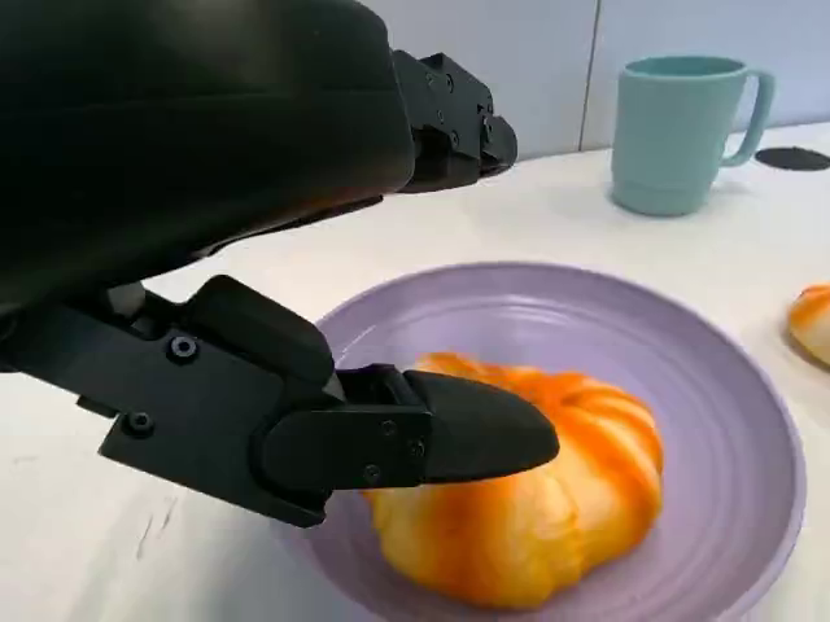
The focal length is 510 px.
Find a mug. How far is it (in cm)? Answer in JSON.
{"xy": [678, 100], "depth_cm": 29.1}
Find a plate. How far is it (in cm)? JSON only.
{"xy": [719, 544], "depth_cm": 16.1}
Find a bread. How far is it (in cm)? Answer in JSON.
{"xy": [808, 320], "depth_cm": 22.7}
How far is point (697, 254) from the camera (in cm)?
30.1
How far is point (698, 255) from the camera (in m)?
0.300
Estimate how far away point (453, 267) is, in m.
0.266
